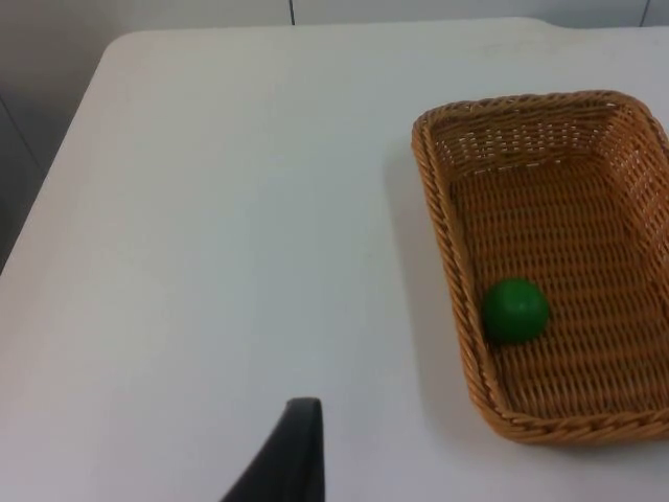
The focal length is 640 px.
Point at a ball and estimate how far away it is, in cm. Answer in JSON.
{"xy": [514, 310], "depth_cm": 43.4}
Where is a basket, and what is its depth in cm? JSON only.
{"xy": [444, 241], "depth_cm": 46.0}
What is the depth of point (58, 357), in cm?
48.1
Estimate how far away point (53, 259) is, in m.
0.548
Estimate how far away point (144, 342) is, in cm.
48.6
